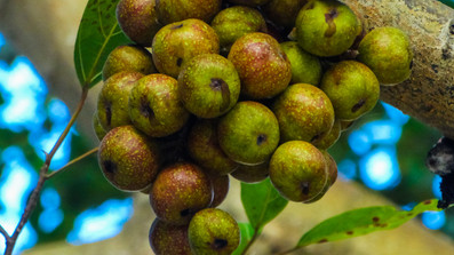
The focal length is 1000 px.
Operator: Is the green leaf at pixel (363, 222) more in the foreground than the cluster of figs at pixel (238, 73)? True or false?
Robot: false
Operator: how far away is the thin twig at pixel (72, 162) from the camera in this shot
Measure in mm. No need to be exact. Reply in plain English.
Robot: It's roughly 537 mm from the lens.
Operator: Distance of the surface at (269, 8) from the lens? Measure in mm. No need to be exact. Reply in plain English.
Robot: The depth is 460 mm.
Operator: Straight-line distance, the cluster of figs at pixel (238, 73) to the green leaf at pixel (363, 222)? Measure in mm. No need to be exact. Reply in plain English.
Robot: About 185 mm, straight-line.
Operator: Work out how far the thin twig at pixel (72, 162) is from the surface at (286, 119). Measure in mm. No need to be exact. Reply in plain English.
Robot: Roughly 155 mm in a straight line.
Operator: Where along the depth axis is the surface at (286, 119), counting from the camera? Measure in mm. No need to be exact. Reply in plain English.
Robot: About 430 mm.
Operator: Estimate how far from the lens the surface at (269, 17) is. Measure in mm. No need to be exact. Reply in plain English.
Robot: About 464 mm from the camera.
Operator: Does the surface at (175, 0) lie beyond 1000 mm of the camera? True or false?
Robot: false
